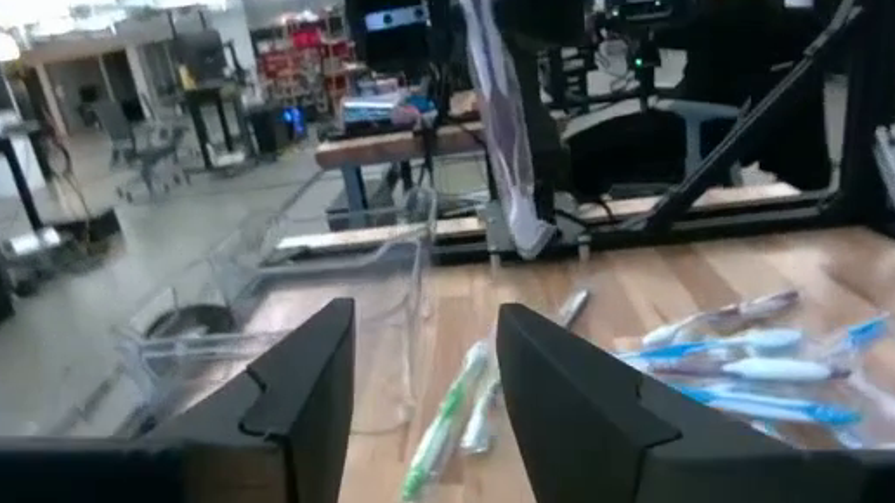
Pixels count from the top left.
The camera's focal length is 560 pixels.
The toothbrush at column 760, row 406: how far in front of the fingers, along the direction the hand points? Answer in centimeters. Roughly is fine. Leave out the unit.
21
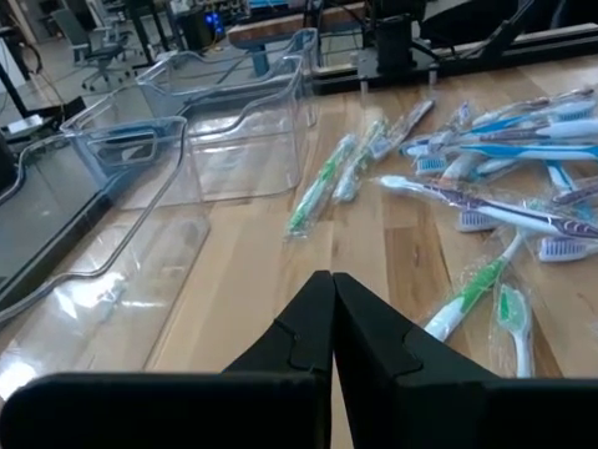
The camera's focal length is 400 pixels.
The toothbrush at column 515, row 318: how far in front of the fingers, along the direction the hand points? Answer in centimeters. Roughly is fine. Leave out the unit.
11
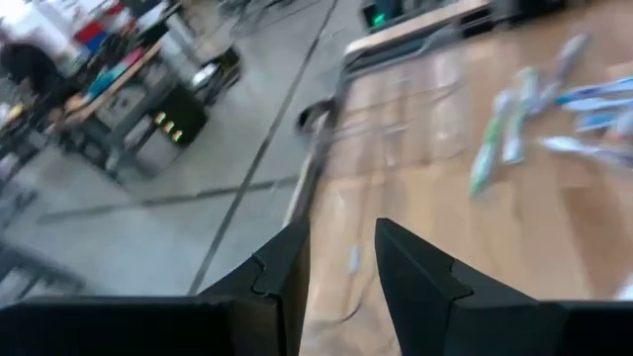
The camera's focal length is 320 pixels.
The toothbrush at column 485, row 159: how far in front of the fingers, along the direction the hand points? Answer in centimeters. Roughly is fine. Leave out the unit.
30
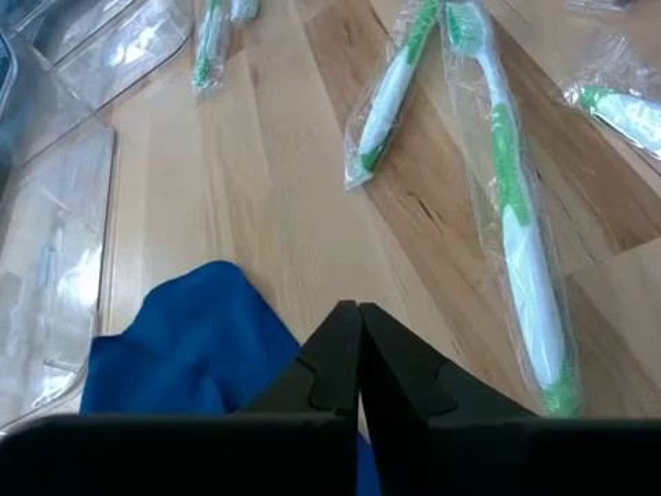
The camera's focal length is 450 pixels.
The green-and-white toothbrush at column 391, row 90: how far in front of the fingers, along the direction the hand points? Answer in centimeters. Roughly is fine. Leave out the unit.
13
